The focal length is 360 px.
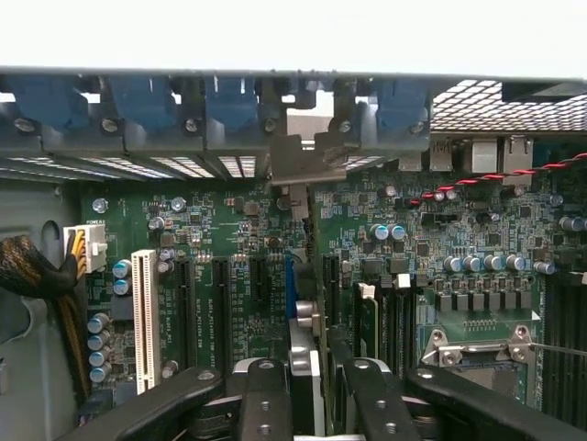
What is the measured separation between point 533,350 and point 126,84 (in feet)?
0.86

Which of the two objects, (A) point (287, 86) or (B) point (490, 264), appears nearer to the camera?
(A) point (287, 86)

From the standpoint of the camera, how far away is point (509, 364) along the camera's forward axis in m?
0.23

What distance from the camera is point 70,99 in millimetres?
79

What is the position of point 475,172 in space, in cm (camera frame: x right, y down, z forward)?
(9.6, -2.8, 18.9)

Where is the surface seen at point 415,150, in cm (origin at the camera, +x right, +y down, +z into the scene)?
(3.5, -2.1, 10.3)

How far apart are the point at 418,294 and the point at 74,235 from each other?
18.3 cm

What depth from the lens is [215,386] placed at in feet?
0.31

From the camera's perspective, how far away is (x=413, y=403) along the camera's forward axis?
0.10 meters

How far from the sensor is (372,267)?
0.21m

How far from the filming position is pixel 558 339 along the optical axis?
22.7cm

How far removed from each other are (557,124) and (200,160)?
0.547 feet

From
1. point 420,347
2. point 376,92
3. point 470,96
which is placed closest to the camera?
point 376,92

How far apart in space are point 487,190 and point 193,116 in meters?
0.19

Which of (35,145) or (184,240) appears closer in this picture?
(35,145)

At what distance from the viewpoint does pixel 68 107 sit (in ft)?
0.26

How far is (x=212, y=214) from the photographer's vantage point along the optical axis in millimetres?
203
